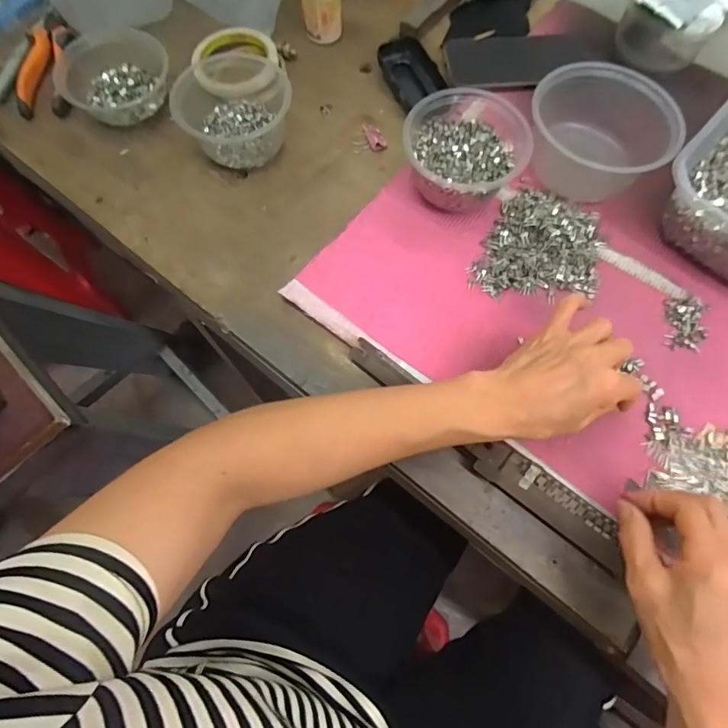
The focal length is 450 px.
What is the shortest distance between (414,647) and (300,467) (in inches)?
13.31

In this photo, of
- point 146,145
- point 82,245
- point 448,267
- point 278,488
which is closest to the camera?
point 278,488

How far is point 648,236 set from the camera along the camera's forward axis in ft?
1.466

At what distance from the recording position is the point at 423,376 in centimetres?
39.4

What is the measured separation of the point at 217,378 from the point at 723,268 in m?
0.873

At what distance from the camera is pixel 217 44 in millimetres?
529

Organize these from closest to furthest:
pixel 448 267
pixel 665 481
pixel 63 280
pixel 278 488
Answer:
pixel 278 488
pixel 665 481
pixel 448 267
pixel 63 280

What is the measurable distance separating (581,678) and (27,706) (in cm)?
49.9

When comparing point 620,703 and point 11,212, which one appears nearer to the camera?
point 620,703

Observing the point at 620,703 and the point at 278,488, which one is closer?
the point at 278,488

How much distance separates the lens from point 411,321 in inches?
16.51

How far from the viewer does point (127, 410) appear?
3.781 ft

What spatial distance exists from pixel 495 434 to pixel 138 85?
529mm

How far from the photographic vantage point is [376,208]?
0.458 metres

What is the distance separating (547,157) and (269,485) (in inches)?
16.03

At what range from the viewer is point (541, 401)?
0.320 meters

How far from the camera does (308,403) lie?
320 millimetres

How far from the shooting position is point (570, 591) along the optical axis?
1.151ft

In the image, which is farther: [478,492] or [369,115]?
[369,115]

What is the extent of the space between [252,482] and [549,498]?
0.749 ft

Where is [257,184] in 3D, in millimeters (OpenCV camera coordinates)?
(-113, -191, 480)

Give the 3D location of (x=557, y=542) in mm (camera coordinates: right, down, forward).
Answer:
(157, 145, 366)

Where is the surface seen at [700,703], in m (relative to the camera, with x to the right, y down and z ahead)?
(0.189, 0.191, 0.253)
